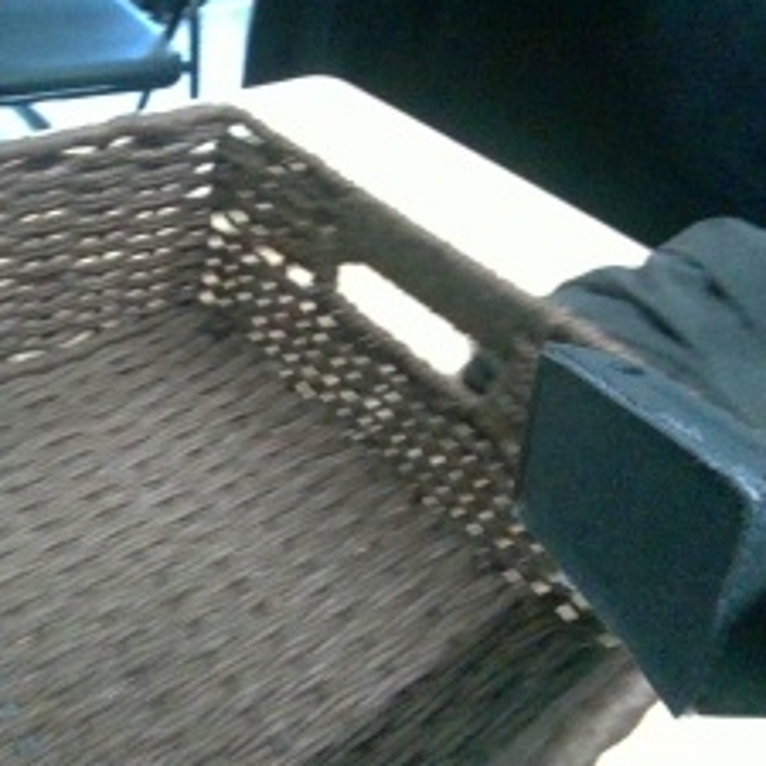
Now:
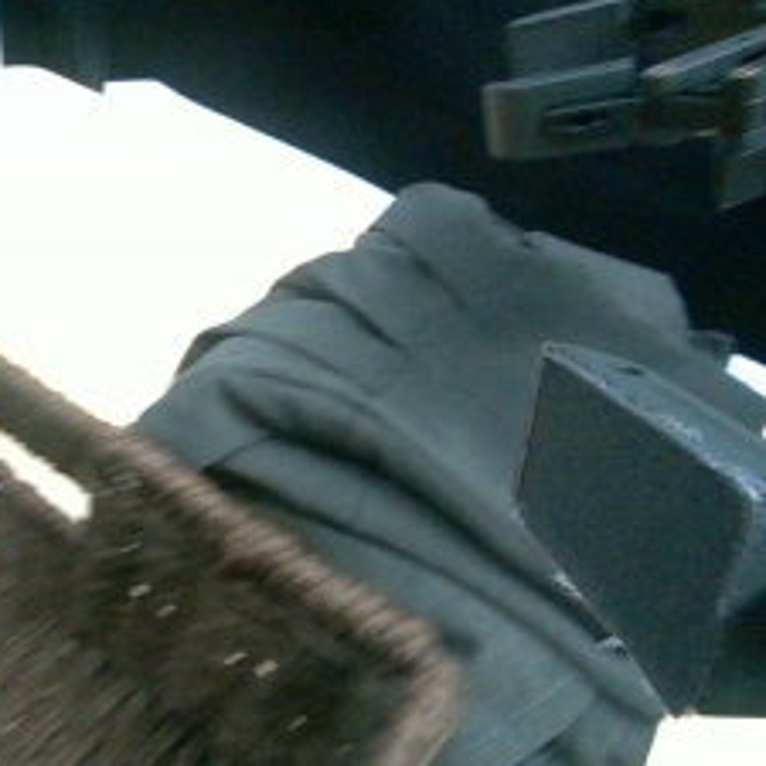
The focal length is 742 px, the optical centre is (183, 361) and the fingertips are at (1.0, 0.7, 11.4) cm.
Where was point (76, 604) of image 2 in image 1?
[411, 479]
